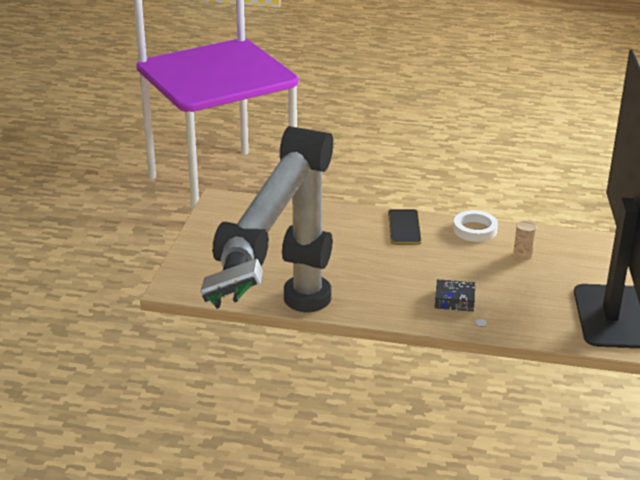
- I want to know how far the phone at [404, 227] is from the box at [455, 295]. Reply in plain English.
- I get 0.33 m.
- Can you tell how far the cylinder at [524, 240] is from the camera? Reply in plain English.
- Around 2.60 m.
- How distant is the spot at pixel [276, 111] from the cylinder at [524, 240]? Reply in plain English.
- Straight line: 2.20 m.
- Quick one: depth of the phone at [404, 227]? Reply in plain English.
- It's about 2.73 m away.
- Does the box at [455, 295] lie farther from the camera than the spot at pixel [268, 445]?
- Nope
